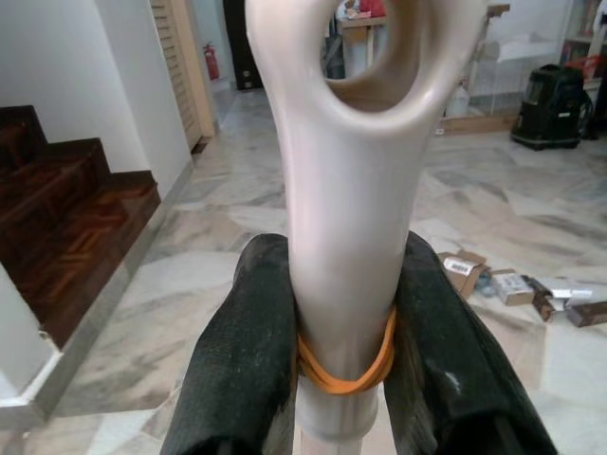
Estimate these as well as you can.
From the viewpoint of this photo, point x=365, y=242 is 6.1 centimeters away.
From the camera's viewpoint, the farther of point x=142, y=425 and point x=460, y=274 is point x=460, y=274.
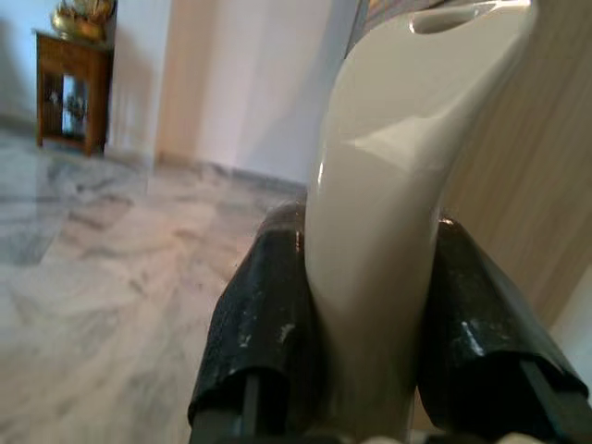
From the viewpoint of this photo, point x=47, y=421 is 80.9 centimeters away.
From the camera's viewpoint, the farther of point x=512, y=203 and point x=140, y=385 is point x=140, y=385.
